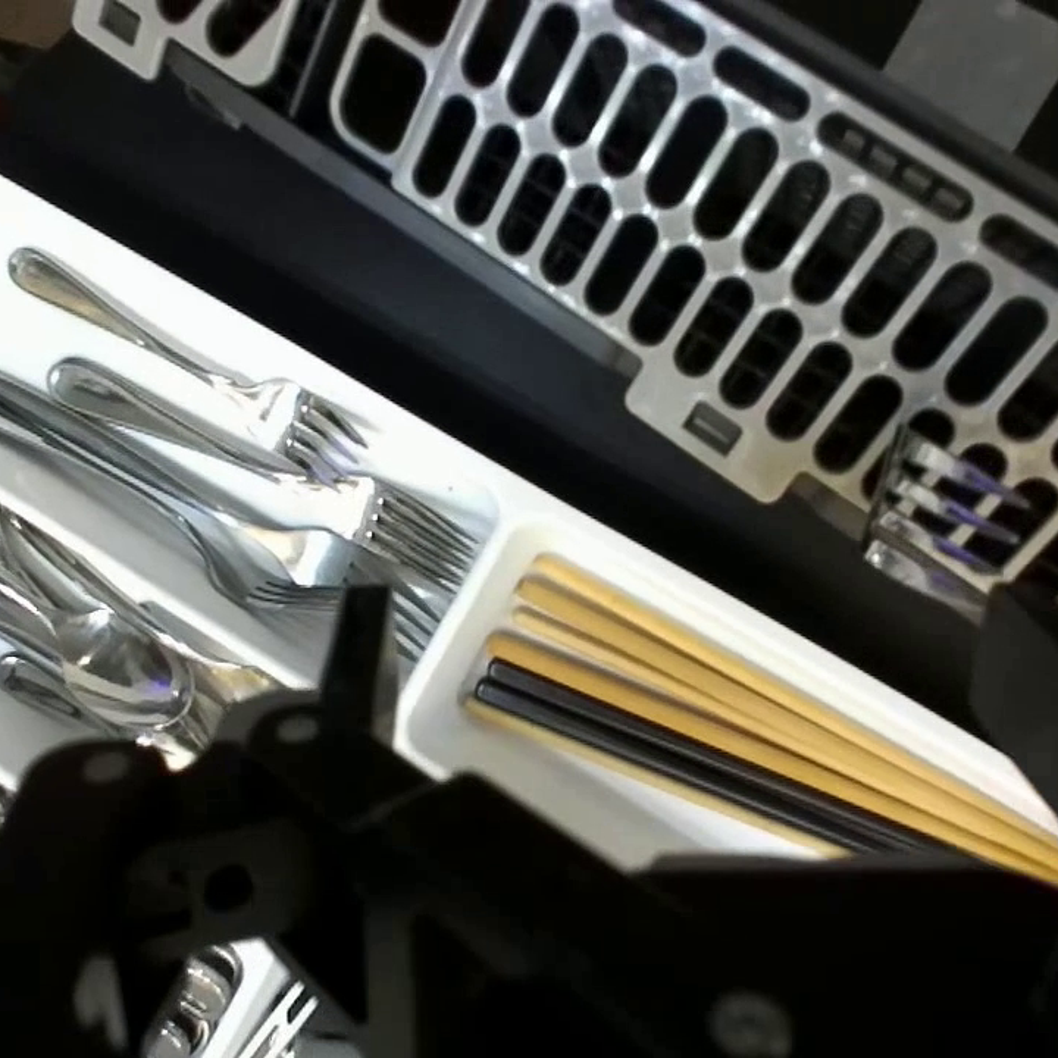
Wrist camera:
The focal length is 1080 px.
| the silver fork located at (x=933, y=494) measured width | 28 mm |
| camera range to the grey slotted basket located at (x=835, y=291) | 219 mm |
